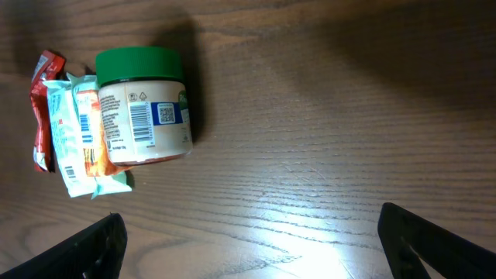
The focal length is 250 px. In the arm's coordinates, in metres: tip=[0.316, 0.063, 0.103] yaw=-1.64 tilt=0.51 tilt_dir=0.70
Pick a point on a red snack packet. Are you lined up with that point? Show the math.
Red snack packet: at (50, 62)
Where the gripper would land: (298, 172)
Gap right in the image: about -0.285 m
Gap up in the image: about 0.108 m
Image right, in the arm's axes = (cos(yaw), sin(yaw)) = (cos(-1.64), sin(-1.64)) = (-0.069, -0.998)
Image up, in the arm's axes = (-sin(yaw), cos(yaw)) = (0.998, -0.069)
Move = gap right * image right + gap up * image up = -0.285 * (-0.069, -0.998) + 0.108 * (0.998, -0.069) = (0.127, 0.277) m
Target = tip + move = (0.316, 0.063) + (0.127, 0.277) = (0.443, 0.340) m
Length of the move = sqrt(0.127^2 + 0.277^2) = 0.305 m
Lined up (within 0.02 m)? 0.305 >= 0.02, so no
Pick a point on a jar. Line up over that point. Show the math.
Jar: at (142, 94)
Where the gripper would land: (298, 172)
Gap right in the image: about -0.102 m
Gap up in the image: about 0.060 m
Image right, in the arm's axes = (cos(yaw), sin(yaw)) = (cos(-1.64), sin(-1.64)) = (-0.069, -0.998)
Image up, in the arm's axes = (-sin(yaw), cos(yaw)) = (0.998, -0.069)
Move = gap right * image right + gap up * image up = -0.102 * (-0.069, -0.998) + 0.060 * (0.998, -0.069) = (0.067, 0.098) m
Target = tip + move = (0.316, 0.063) + (0.067, 0.098) = (0.383, 0.161) m
Length of the move = sqrt(0.067^2 + 0.098^2) = 0.119 m
Already lined up (within 0.02 m)? 0.119 >= 0.02, so no
